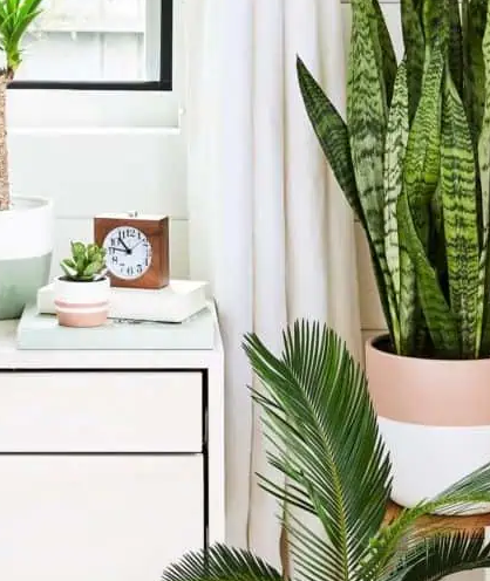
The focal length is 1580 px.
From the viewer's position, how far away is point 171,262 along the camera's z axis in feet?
9.55

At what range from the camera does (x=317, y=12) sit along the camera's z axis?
270cm

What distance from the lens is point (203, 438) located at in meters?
2.44

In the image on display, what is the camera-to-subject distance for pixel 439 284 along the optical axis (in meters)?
2.49

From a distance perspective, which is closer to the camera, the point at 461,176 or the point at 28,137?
the point at 461,176

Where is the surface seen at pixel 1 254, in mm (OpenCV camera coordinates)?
(-400, -59, 2585)

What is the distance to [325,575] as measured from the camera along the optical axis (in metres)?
2.30

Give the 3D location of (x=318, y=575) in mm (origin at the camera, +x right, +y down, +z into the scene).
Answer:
(115, 448, 2475)

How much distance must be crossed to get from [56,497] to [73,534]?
0.06 meters

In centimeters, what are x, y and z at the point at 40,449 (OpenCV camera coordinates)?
(-31, 24, 240)

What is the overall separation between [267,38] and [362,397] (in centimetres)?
73

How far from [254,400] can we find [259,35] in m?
0.66

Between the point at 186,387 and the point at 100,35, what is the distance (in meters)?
0.89

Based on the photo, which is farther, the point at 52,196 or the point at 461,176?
the point at 52,196

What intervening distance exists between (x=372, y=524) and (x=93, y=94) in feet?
3.65

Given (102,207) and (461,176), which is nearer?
(461,176)

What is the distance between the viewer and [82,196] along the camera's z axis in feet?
9.44

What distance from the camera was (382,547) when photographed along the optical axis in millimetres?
2227

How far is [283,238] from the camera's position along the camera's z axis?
272cm

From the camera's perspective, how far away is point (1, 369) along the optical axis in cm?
240

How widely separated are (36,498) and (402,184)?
743 millimetres
